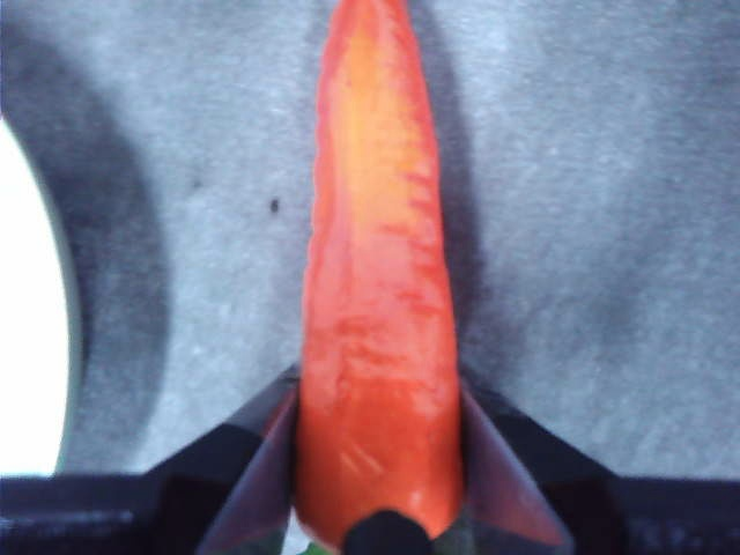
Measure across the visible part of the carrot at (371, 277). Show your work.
Actual span ≈ 3.1 cm
Edge pixels: (304, 277), (448, 277)
Span in the image = 448 - 304 = 144 px
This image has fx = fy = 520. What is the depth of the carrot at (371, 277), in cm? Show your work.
Depth = focal length × actual span / span in the image = 520 × 3.1 / 144 = 11.2 cm
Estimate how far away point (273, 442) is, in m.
0.09
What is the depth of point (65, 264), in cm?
13.6
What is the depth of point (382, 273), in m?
0.10
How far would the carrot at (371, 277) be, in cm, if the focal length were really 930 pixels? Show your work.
Depth = focal length × actual span / span in the image = 930 × 3.1 / 144 = 20.0 cm
